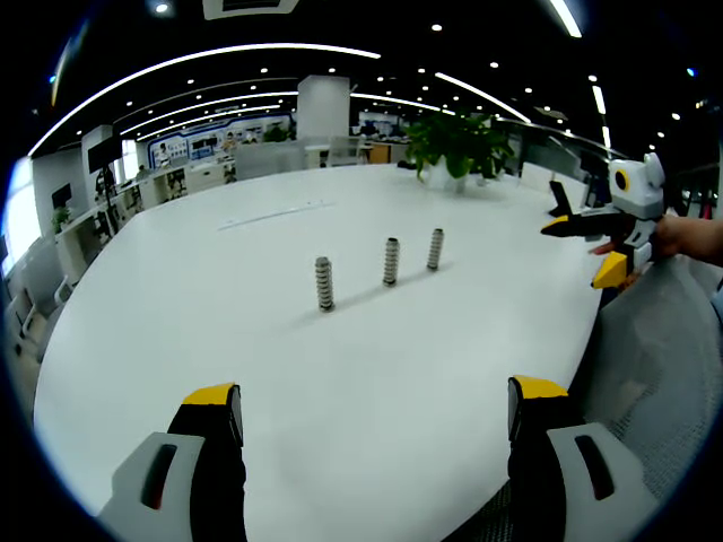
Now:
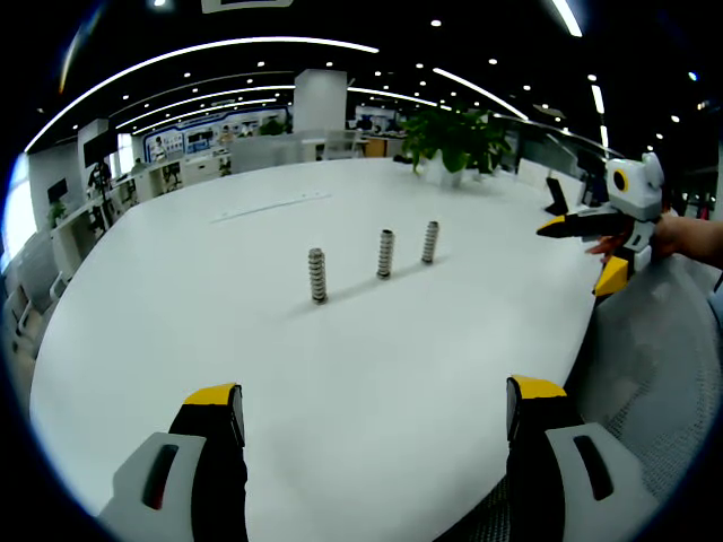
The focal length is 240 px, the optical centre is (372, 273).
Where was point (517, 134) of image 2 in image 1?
[521, 137]
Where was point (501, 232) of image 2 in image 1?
[505, 237]
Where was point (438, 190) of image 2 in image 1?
[442, 196]
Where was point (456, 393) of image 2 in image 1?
[461, 398]
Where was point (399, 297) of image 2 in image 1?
[405, 304]
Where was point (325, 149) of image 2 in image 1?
[329, 156]
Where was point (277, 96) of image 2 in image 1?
[280, 102]
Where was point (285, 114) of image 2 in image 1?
[288, 121]
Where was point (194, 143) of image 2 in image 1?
[199, 150]
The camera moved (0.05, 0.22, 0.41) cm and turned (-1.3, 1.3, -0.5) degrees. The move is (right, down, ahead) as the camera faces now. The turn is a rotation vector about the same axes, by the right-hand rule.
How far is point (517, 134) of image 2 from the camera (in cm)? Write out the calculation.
In image 1: (521, 137)
Lens distortion: too large to triangulate
Estimated depth ≈ 462.8 cm
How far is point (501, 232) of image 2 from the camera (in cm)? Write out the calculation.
In image 1: (505, 237)
Lens distortion: too large to triangulate
Estimated depth ≈ 44.9 cm
